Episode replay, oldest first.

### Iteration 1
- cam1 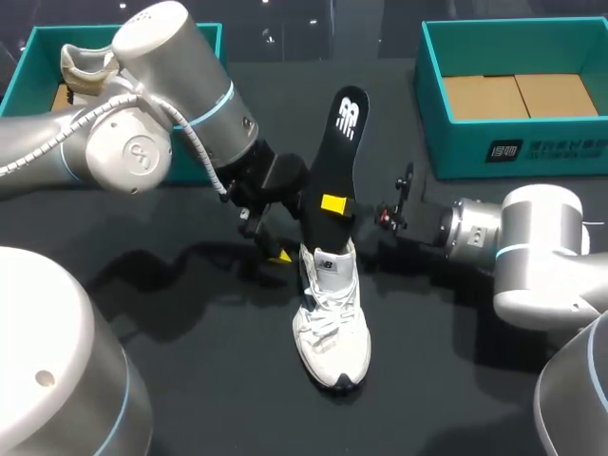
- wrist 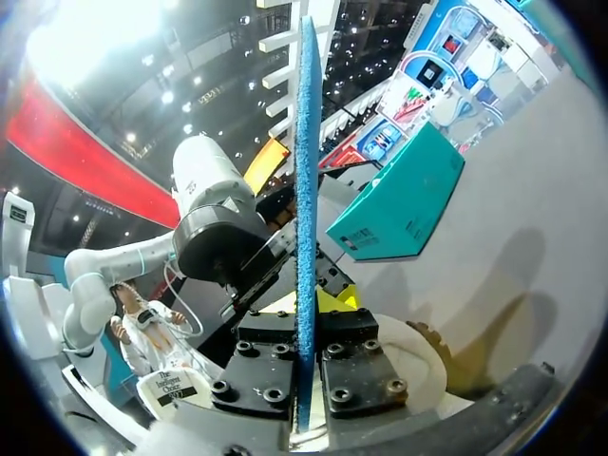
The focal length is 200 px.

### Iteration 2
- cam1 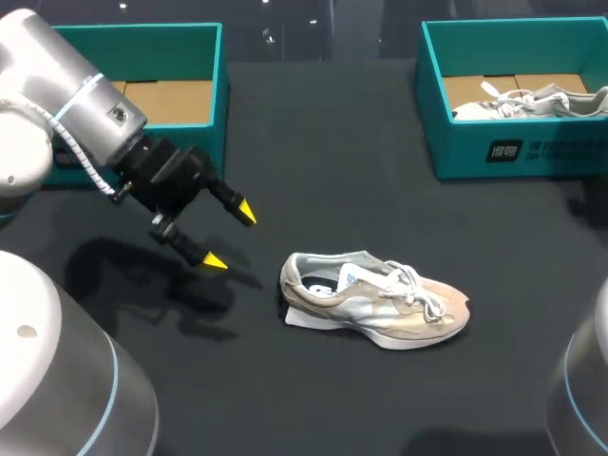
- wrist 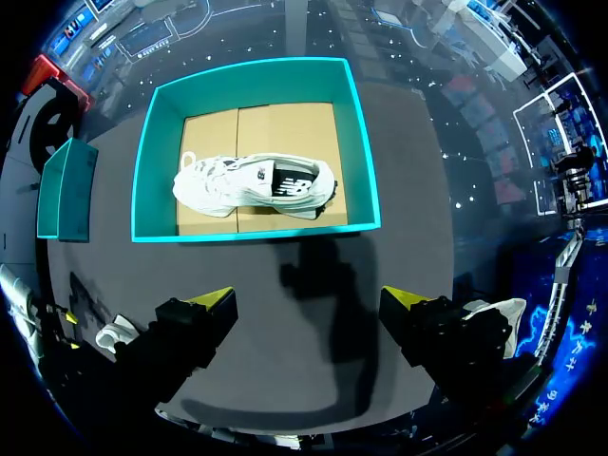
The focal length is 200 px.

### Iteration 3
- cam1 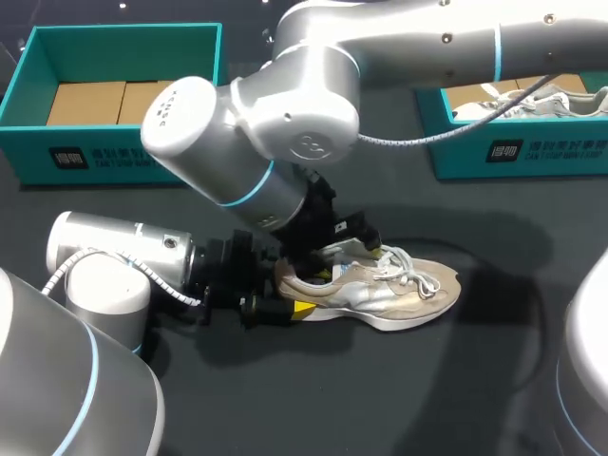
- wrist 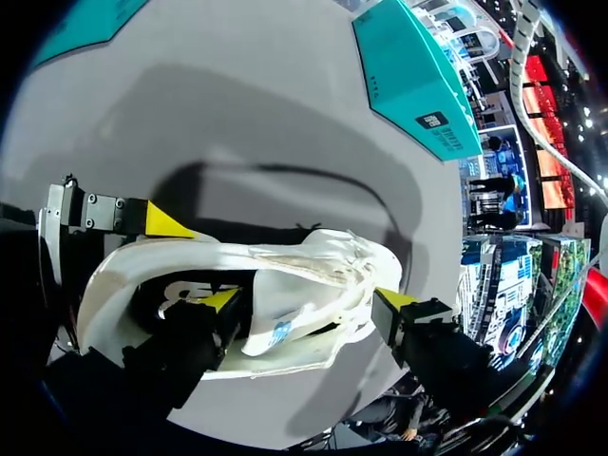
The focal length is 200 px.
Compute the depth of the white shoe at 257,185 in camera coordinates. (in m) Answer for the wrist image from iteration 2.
0.27
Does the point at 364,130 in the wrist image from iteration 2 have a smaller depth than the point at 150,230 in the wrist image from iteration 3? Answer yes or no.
no
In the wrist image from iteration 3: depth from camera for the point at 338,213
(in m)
0.24
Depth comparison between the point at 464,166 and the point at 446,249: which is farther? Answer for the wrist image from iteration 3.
point at 464,166
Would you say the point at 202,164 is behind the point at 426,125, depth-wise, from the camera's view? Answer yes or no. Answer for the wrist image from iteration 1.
no
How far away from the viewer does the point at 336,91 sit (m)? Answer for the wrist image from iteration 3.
0.25
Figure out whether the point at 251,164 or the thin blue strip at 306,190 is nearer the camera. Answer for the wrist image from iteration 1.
thin blue strip at 306,190
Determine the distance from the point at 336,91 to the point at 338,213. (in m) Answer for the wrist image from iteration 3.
0.18
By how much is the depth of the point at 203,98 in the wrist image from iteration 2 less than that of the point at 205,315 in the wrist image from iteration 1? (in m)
1.78
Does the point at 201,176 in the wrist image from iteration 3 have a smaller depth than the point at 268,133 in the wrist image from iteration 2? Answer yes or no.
yes
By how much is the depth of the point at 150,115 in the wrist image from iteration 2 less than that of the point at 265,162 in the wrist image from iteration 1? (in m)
6.30
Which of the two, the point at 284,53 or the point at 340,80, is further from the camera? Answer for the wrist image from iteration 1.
point at 340,80
